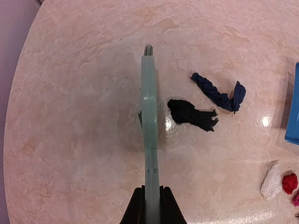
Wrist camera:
### Using depth, how far is the dark blue scrap at (x=217, y=93) from the white scrap at (x=273, y=180)?
roughly 15.0 cm

### Distance from camera to the black scrap at (x=191, y=114): does it exceed 40 cm? Return a boolean.
False

### Which sits further from the lens, the white scrap at (x=273, y=180) or the pale green brush at (x=149, y=117)?
The white scrap is the more distant one.

### The dark blue scrap at (x=217, y=93) is how far from the camera?
Its depth is about 20.5 cm.

### I'd like the distance from the camera to the spot at (x=124, y=186).
About 20.2 cm from the camera.

